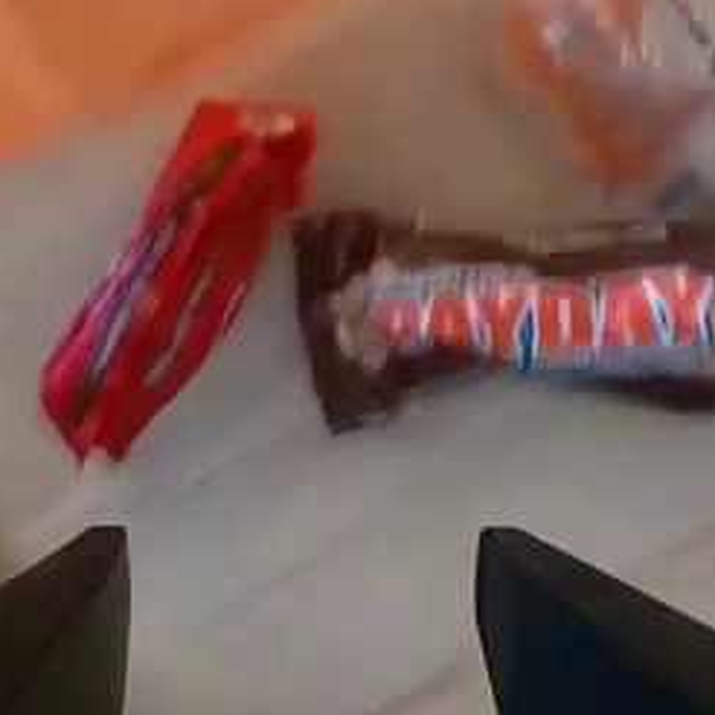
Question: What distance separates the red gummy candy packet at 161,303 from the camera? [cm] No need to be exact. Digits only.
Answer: 17

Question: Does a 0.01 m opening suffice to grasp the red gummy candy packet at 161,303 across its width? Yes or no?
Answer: No.

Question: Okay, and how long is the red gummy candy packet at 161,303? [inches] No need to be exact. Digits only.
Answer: 3

